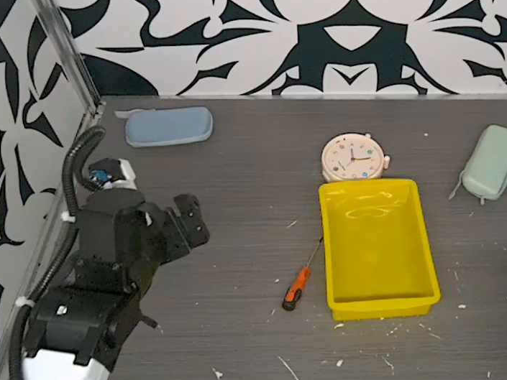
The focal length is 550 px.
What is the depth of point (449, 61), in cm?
121.3
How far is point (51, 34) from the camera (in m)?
1.108
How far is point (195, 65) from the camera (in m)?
1.209
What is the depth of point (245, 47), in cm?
117.6
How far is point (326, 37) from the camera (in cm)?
116.2
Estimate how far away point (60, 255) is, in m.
0.539
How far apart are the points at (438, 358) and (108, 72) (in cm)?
90.7
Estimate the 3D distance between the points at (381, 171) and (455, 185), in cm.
14.6
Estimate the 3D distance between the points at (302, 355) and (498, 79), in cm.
75.7
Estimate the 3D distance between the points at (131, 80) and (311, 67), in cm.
40.6
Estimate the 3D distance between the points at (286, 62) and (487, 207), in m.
0.530
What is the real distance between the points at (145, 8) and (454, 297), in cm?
81.8
